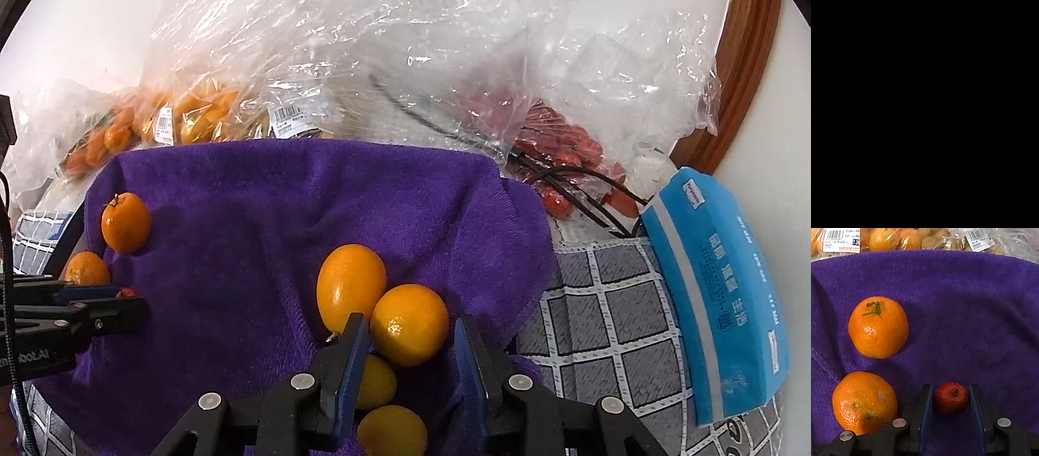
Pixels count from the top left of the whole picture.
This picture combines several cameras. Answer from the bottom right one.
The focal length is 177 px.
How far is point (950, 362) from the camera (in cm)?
13.7
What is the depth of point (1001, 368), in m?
0.146
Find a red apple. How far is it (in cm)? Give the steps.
Location: (952, 398)
Opposite edges: (951, 381), (952, 415)
Apparent size = sqrt((952 - 951)^2 + (415 - 381)^2) = 34 px
Real size ≈ 2.2 cm
Depth = focal length * real size / apparent size = 177 * 2.2 / 34 = 11.5 cm
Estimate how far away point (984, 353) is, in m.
0.148
